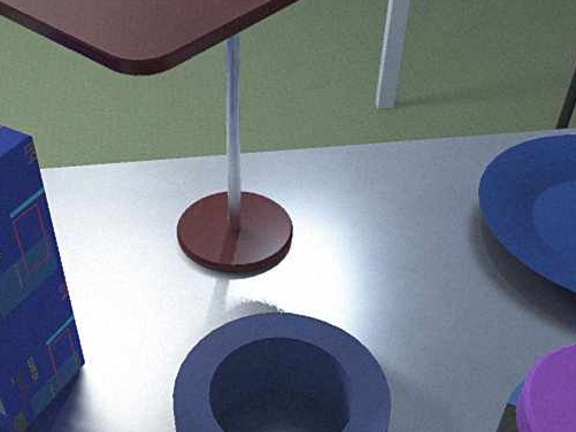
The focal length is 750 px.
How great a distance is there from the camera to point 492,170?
1.952 ft

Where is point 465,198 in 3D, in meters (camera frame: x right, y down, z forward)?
(0.138, -0.014, 0.596)

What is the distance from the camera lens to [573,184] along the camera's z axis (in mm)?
607

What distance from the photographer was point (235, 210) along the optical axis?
0.534 meters

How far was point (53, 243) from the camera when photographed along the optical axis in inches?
15.25

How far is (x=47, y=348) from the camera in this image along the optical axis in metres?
0.413

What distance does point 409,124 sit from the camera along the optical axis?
2.238 meters

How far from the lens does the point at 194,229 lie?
1.788 feet

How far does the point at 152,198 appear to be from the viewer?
1.913ft

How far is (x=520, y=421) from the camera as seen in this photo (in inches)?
11.35
